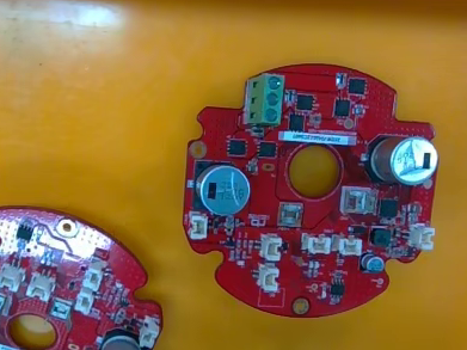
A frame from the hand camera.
**Question:** I'm wondering whether the silver capacitor located at [415, 160] is less wide than 3.2 cm. Answer yes or no.
**Answer:** Yes

